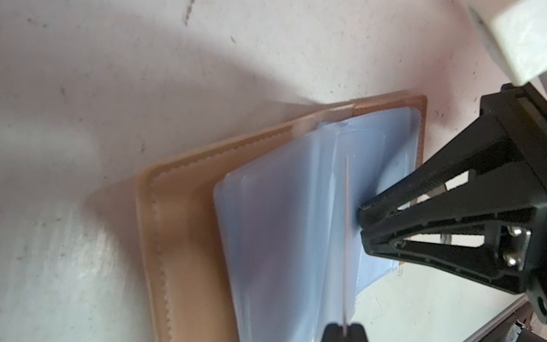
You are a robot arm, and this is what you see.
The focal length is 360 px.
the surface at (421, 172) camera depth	16.4 cm
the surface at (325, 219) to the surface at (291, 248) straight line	2.5 cm
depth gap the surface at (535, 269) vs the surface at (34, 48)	5.1 cm
